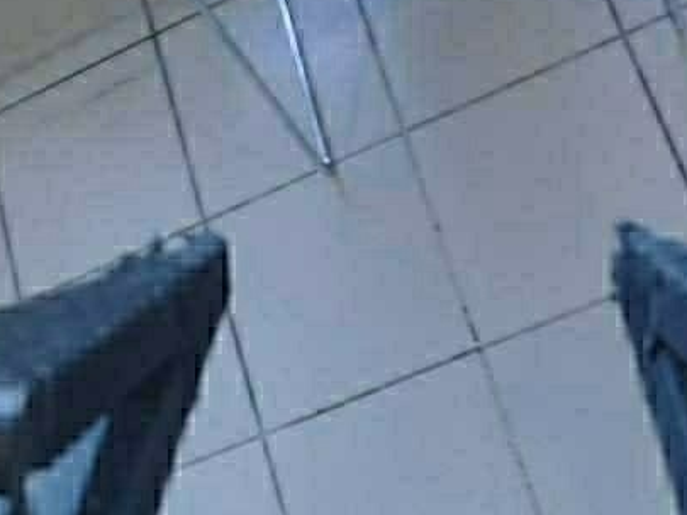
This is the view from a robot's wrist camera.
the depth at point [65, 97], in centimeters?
148.5cm
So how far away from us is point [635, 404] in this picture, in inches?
46.6in
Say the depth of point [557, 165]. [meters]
1.260m
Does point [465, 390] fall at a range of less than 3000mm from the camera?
yes
